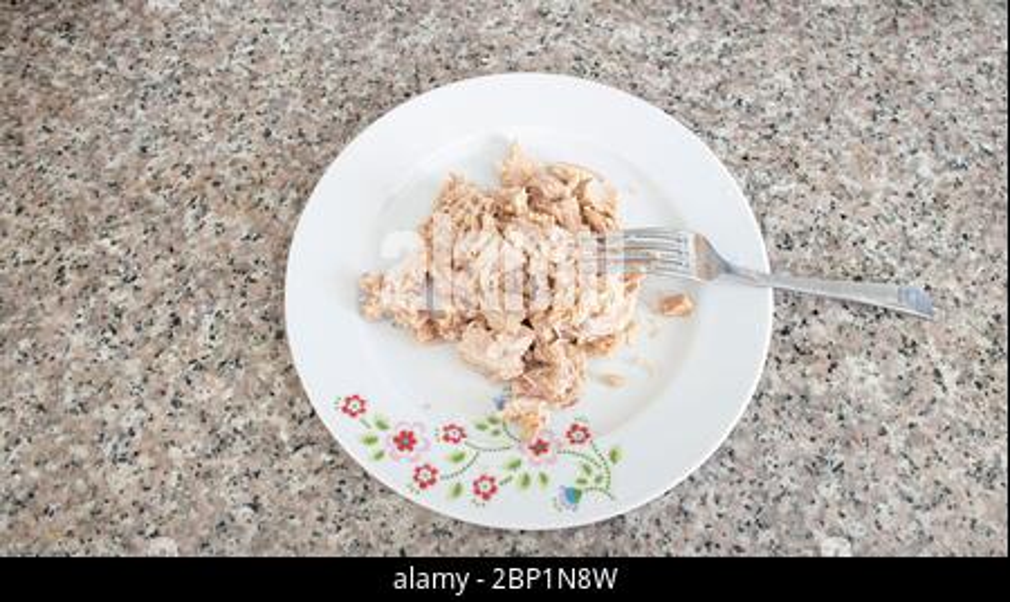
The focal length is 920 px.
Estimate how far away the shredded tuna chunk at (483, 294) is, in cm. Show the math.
Endpoints: (604, 180), (464, 362)
Real span ≈ 11.1 cm
Span in pixels = √((604 - 464)² + (362 - 180)²) = 230 px
Depth = focal length × real span / span in pixels = 920 × 11.1 / 230 = 44.4 cm
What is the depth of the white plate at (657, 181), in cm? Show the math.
Endpoints: (284, 300), (774, 300)
Real span ≈ 23.9 cm
Span in pixels = 774 - 284 = 490 px
Depth = focal length × real span / span in pixels = 920 × 23.9 / 490 = 44.9 cm
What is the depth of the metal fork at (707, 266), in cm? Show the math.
Endpoints: (591, 242), (926, 292)
Real span ≈ 16.7 cm
Span in pixels = √((926 - 591)² + (292 - 242)²) = 339 px
Depth = focal length × real span / span in pixels = 920 × 16.7 / 339 = 45.3 cm
